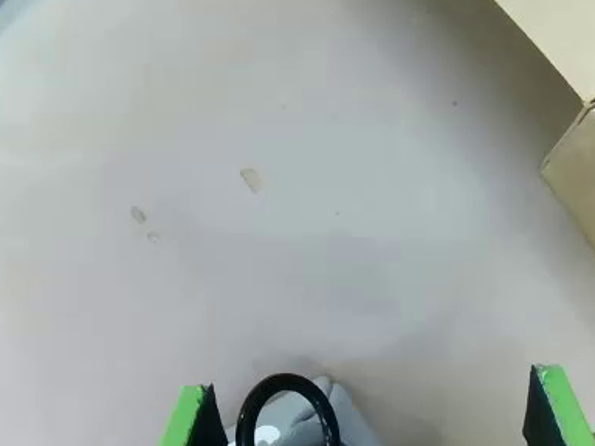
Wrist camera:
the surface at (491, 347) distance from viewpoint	22.6 centimetres
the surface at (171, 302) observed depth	26.2 centimetres
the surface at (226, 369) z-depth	25.1 centimetres
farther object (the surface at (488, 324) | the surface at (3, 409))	the surface at (3, 409)
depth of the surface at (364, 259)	24.4 centimetres
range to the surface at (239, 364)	25.0 centimetres
